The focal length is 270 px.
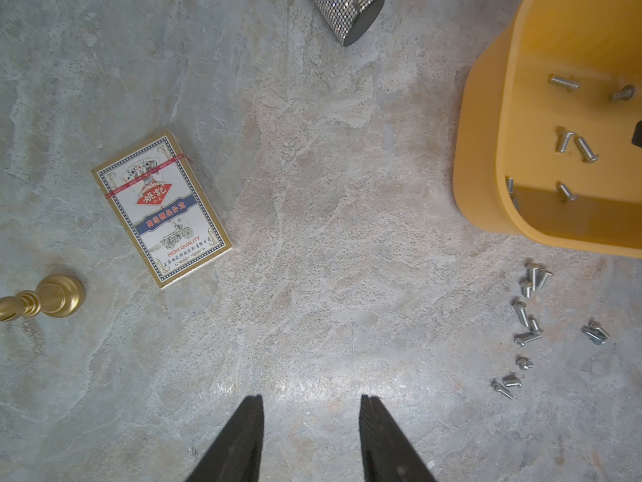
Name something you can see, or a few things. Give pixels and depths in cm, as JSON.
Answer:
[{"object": "glittery silver tube", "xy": [349, 17], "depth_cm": 18.5}, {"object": "playing-card pack", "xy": [162, 209], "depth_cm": 18.4}]

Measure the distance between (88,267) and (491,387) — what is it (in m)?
0.346

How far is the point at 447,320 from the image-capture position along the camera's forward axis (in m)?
0.235

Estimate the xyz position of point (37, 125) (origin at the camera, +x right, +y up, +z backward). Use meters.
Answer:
(-0.198, 0.075, -0.187)

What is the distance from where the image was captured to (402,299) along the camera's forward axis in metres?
0.229

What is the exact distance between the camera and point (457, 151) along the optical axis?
21.9cm

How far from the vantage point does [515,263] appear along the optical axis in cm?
24.2

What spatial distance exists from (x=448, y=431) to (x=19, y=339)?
351 mm

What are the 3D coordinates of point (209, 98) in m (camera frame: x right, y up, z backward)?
(-0.084, 0.099, -0.203)

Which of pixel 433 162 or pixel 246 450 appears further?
pixel 433 162

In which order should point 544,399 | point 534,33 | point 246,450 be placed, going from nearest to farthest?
point 246,450
point 534,33
point 544,399

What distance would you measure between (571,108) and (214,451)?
33.4 centimetres

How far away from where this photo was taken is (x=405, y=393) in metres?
0.232

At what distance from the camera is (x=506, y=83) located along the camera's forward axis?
167 mm

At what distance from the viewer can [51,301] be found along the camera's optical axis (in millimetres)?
173

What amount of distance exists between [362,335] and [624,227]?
0.260m

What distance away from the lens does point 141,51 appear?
0.195 meters

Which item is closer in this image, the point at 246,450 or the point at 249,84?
the point at 246,450
